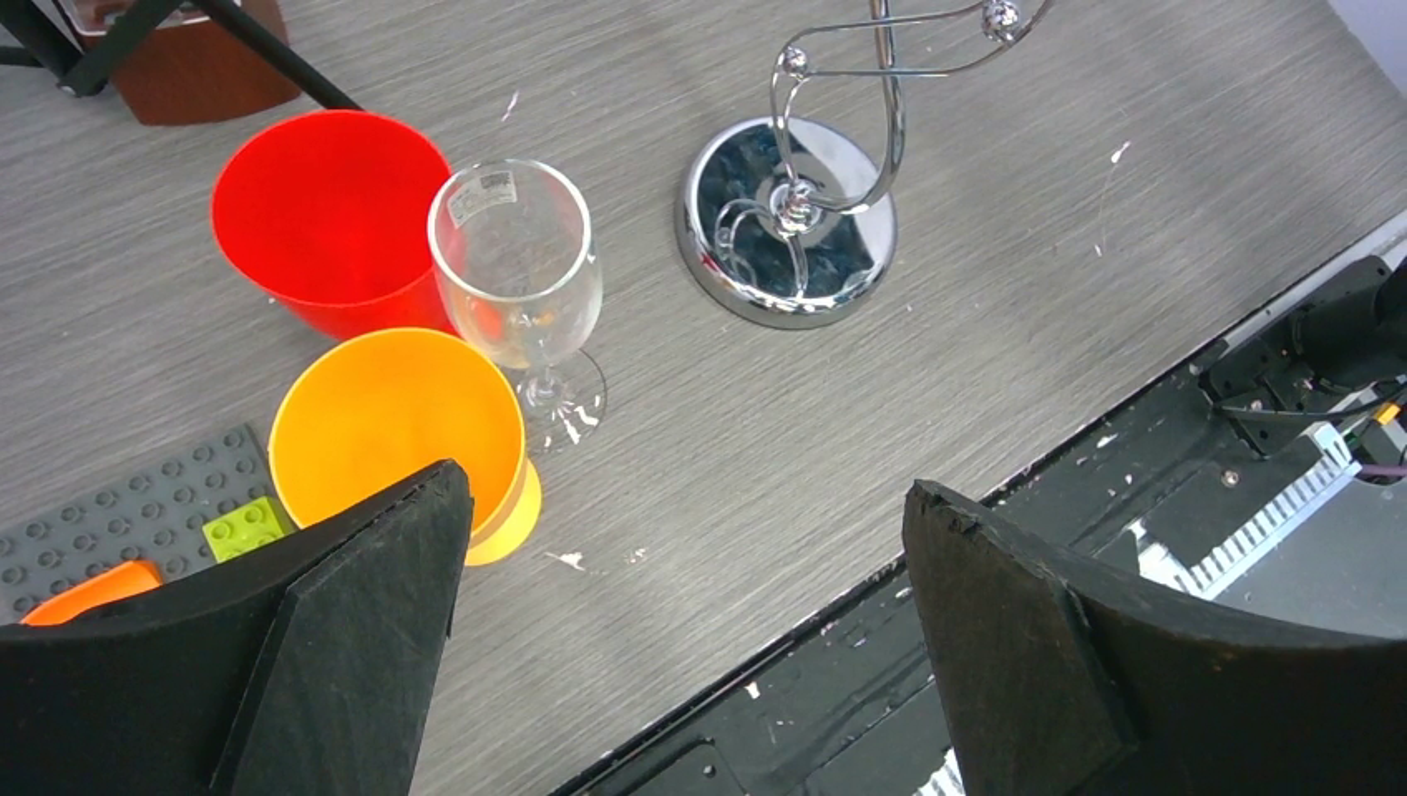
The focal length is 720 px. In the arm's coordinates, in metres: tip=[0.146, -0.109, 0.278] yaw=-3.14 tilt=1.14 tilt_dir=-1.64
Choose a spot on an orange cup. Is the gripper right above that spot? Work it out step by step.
Orange cup: pixel (402, 402)
Going straight down, the gripper lands at: (621, 553)
Error right in the picture ~ -0.096 m
Error up in the picture ~ 0.052 m
Picture right, in the arm's axes = (cos(yaw), sin(yaw)) = (cos(-3.14), sin(-3.14)) = (-1.000, -0.002)
Picture up, in the arm's axes = (-sin(yaw), cos(yaw)) = (0.002, -1.000)
Move = error right * picture right + error up * picture up = -0.096 * (-1.000, -0.002) + 0.052 * (0.002, -1.000) = (0.096, -0.052) m
Target = tip + move = (0.146, -0.109) + (0.096, -0.052) = (0.242, -0.161) m
Distance to move = sqrt(0.096**2 + (-0.052)**2) = 0.109 m
Lined up (within 0.02 m)? 0.109 >= 0.02, so no
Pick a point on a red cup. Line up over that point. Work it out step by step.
Red cup: pixel (329, 183)
Going straight down, the gripper lands at: (621, 553)
Error right in the picture ~ -0.132 m
Error up in the picture ~ 0.142 m
Picture right, in the arm's axes = (cos(yaw), sin(yaw)) = (cos(-3.14), sin(-3.14)) = (-1.000, -0.002)
Picture up, in the arm's axes = (-sin(yaw), cos(yaw)) = (0.002, -1.000)
Move = error right * picture right + error up * picture up = -0.132 * (-1.000, -0.002) + 0.142 * (0.002, -1.000) = (0.132, -0.142) m
Target = tip + move = (0.146, -0.109) + (0.132, -0.142) = (0.278, -0.251) m
Distance to move = sqrt(0.132**2 + (-0.142)**2) = 0.194 m
Lined up before the move (within 0.02 m)? 0.194 >= 0.02, so no
